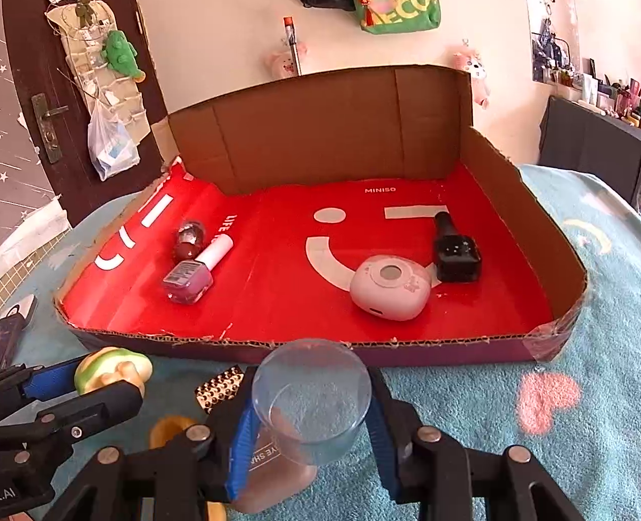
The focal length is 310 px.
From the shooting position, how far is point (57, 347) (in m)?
0.23

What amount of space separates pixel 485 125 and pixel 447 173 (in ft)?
3.86

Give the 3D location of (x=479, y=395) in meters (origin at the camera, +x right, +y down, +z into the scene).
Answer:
(0.089, 0.072, 0.145)

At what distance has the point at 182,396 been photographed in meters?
0.17

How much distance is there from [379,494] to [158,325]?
0.20m

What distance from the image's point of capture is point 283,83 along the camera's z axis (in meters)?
0.30

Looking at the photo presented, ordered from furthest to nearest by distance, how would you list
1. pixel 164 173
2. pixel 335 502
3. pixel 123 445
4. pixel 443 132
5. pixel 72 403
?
pixel 164 173, pixel 443 132, pixel 123 445, pixel 335 502, pixel 72 403

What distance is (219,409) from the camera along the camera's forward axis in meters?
0.09

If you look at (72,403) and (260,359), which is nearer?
(72,403)

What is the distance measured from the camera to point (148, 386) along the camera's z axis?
18.2 centimetres

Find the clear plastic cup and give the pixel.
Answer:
(311, 399)

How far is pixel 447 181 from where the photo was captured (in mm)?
338

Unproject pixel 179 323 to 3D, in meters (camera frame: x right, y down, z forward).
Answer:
(-0.111, 0.047, 0.223)

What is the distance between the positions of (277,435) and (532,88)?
1626mm

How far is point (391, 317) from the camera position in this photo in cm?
18.6

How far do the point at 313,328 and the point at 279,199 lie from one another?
0.20 metres

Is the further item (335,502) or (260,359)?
(260,359)

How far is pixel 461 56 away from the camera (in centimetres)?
99.4
